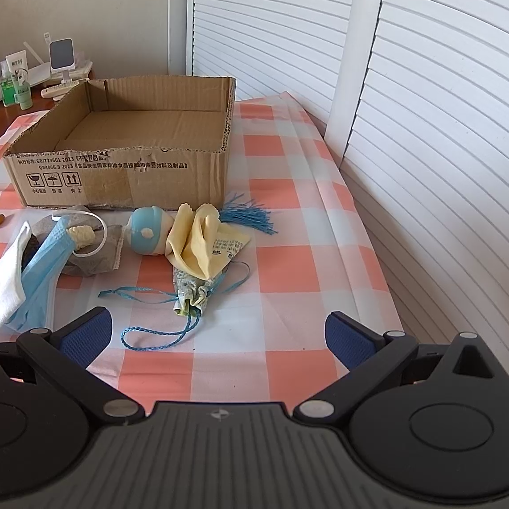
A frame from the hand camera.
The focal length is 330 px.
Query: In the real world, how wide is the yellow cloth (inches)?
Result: 2.4 in
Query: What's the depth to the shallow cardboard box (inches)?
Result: 12.3 in
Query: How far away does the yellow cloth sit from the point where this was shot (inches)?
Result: 10.8 in
